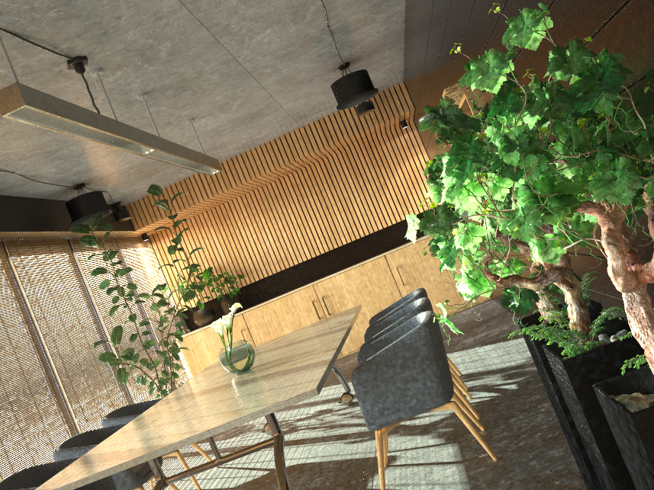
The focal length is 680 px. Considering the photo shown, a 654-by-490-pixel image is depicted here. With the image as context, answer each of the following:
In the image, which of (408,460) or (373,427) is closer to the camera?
(373,427)

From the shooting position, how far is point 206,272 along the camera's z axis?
11157mm

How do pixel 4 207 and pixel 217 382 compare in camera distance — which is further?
pixel 4 207

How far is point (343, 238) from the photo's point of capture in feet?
36.8

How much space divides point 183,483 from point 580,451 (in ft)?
15.5

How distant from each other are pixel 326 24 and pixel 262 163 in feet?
14.1

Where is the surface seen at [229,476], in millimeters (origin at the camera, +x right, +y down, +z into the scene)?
(-907, 2153, 6241)

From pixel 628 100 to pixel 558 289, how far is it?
84cm

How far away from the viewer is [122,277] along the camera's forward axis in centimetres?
989

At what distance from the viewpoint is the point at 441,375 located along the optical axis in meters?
4.17

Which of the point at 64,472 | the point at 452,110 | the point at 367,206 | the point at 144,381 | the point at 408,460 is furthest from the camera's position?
the point at 367,206

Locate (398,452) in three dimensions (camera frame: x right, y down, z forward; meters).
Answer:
(0.53, 1.53, 4.99)

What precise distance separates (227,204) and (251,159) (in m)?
1.46

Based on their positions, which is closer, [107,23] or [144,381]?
[107,23]

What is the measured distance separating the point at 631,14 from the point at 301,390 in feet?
7.66

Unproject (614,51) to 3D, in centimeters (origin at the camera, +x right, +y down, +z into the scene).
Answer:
(95, -64, 226)

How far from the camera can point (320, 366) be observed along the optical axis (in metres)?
4.13

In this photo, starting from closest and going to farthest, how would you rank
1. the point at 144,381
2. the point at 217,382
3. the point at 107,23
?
the point at 107,23
the point at 217,382
the point at 144,381

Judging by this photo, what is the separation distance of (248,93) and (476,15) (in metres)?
3.77

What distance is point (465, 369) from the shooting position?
668 centimetres

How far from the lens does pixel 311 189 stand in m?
11.2

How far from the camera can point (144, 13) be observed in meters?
4.49

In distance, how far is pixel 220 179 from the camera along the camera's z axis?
1025 cm
